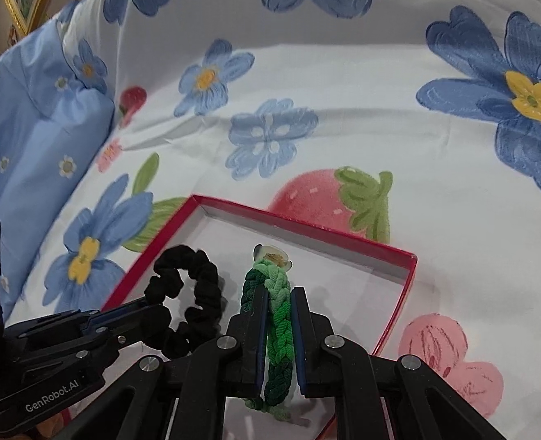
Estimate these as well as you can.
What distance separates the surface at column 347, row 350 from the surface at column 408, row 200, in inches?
Roughly 4.5 inches in a straight line.
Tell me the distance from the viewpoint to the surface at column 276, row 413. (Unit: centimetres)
11.0 centimetres or so.
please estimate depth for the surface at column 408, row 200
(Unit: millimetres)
Around 148 millimetres.
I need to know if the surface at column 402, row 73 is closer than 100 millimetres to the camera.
No.
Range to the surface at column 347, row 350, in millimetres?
Depth: 72 millimetres.
